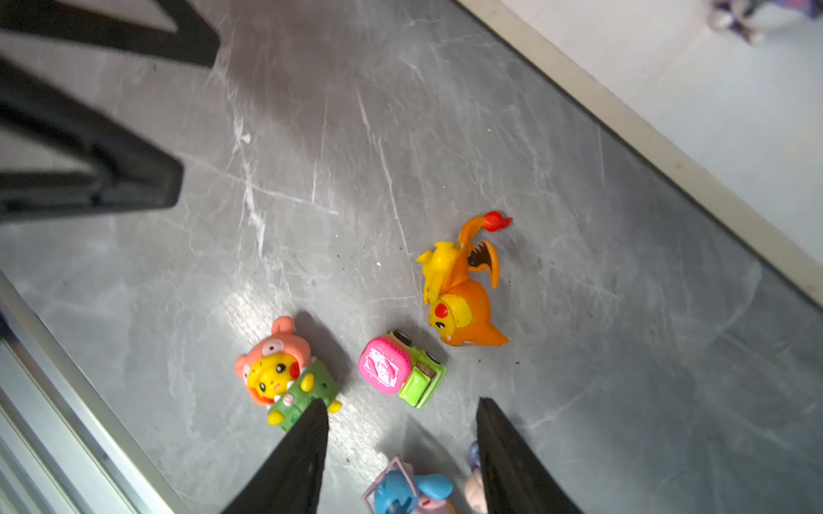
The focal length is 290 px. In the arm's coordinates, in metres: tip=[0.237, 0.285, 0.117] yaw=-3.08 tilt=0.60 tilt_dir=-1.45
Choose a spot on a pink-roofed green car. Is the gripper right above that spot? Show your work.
Pink-roofed green car: pixel (401, 367)
Going straight down, the gripper lands at: (410, 362)
Error right in the image ≈ -0.005 m
Error up in the image ≈ -0.003 m
Image right, in the arm's axes = (cos(yaw), sin(yaw)) = (cos(-3.08), sin(-3.08)) = (-0.998, -0.062)
Image up, in the arm's axes = (-sin(yaw), cos(yaw)) = (0.062, -0.998)
Move = error right · image right + error up · image up = -0.005 · (-0.998, -0.062) + (-0.003) · (0.062, -0.998) = (0.005, 0.003) m
Goal = tip + move = (0.237, 0.285) + (0.005, 0.003) = (0.242, 0.288) m
Distance to move = √(0.005² + 0.003²) = 0.006 m
Lined up (within 0.02 m)? 0.006 < 0.02, so yes
